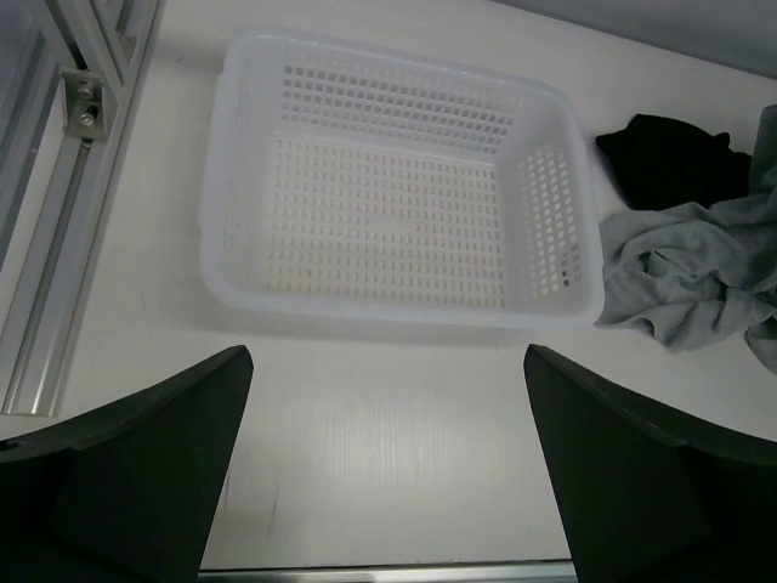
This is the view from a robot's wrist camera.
The white basket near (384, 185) is located 0.40 m from the end effector's fingertips.
